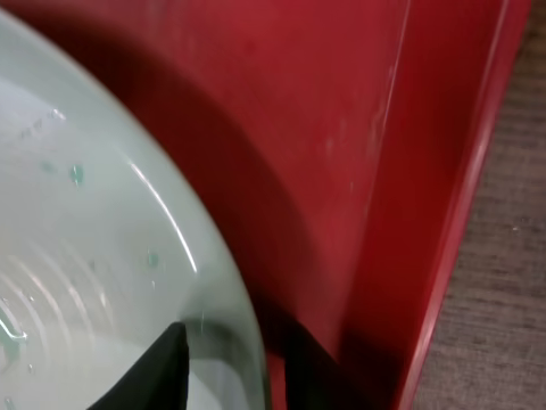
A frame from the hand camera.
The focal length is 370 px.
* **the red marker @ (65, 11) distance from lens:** Not in frame.
